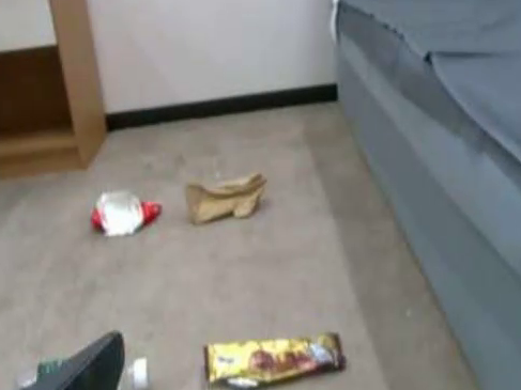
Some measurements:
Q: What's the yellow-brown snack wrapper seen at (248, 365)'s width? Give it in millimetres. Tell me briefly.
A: The yellow-brown snack wrapper seen at (248, 365) measures 61 mm across.
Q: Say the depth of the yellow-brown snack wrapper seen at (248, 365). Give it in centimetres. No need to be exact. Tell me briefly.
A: The yellow-brown snack wrapper seen at (248, 365) has a depth from the camera of 77 cm.
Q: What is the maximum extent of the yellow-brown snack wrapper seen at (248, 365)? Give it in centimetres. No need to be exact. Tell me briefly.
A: Physically, the yellow-brown snack wrapper seen at (248, 365) is about 20 cm in length.
